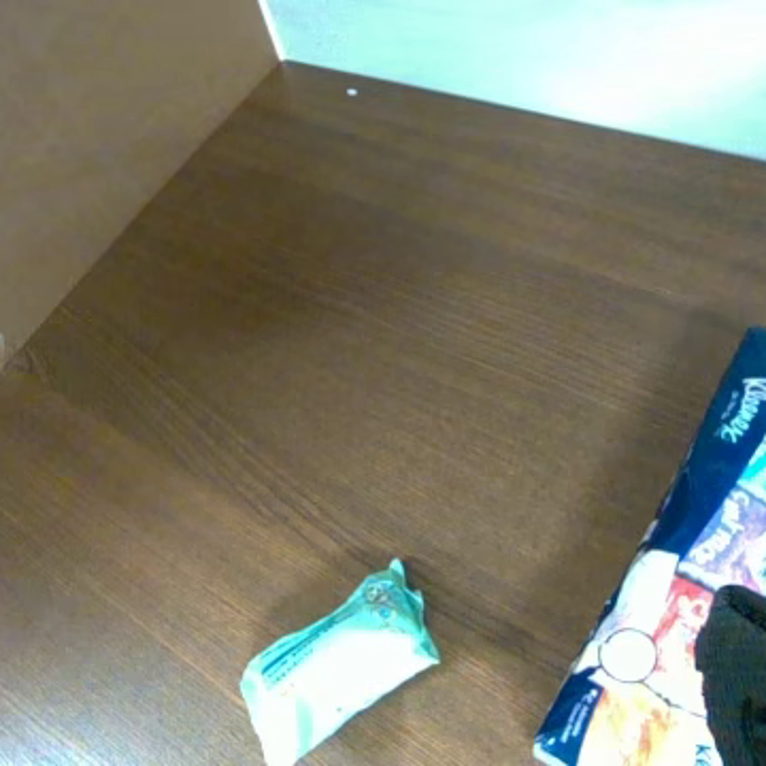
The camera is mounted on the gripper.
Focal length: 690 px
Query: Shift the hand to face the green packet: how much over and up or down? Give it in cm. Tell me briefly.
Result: Roughly 1.7 cm to the left and 22.8 cm down.
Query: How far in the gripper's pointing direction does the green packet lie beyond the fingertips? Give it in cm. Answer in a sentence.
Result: I'd say 19.6 cm.
